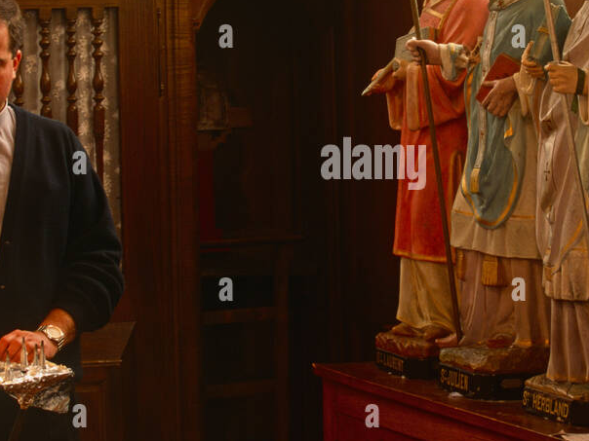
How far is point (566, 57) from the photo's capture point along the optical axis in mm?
5156

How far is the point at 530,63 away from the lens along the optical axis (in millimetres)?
5203

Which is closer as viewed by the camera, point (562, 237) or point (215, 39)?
point (562, 237)

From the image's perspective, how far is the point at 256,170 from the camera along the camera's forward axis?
8.16 metres

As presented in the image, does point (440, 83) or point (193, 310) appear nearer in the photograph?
point (440, 83)

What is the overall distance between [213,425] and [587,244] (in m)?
3.46

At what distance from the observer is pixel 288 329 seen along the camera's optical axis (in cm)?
797

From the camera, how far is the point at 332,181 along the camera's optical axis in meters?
7.90

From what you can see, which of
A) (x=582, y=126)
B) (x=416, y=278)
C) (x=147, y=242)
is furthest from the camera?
(x=147, y=242)

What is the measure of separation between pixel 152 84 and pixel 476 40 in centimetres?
206

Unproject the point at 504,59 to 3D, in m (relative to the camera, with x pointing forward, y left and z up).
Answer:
(5.41, -0.67, 0.51)

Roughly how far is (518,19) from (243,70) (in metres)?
2.89

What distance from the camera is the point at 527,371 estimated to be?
550cm

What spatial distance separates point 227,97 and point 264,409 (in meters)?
1.48

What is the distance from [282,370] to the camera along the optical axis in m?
7.93

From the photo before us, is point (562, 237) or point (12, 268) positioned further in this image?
point (562, 237)

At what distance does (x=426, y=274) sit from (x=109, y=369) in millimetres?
1872

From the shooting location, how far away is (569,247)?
199 inches

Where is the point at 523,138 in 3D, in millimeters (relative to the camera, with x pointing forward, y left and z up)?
(5427, -731, 262)

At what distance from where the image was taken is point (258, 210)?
8.16m

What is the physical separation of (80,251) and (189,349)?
145 inches

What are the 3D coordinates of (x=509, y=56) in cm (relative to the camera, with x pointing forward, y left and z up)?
(542, -69, 52)

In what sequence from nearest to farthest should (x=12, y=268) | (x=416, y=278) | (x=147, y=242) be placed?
(x=12, y=268) < (x=416, y=278) < (x=147, y=242)
